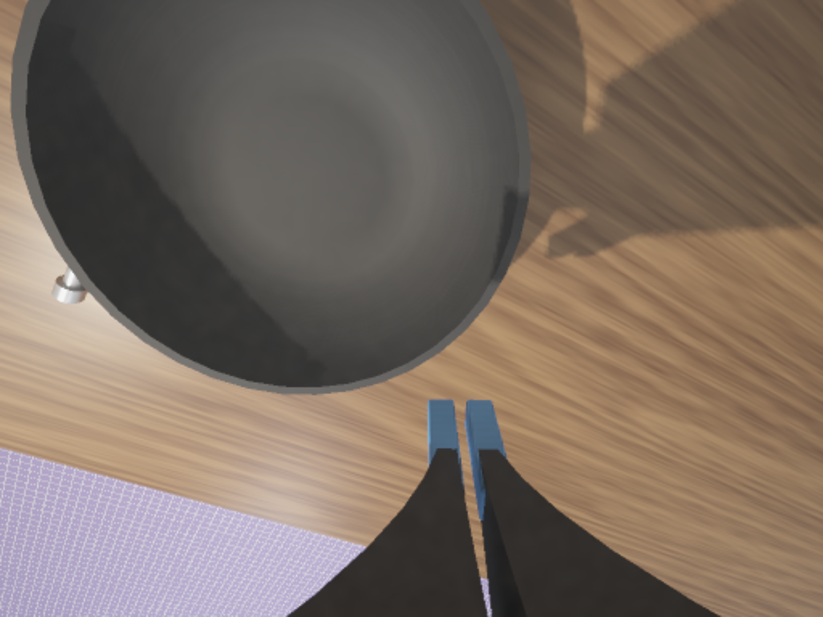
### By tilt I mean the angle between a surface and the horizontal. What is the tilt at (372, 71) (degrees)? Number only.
30

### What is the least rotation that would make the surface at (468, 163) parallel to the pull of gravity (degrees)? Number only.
40

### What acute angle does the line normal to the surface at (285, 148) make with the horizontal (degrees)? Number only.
90

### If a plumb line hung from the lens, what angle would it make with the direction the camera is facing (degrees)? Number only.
28

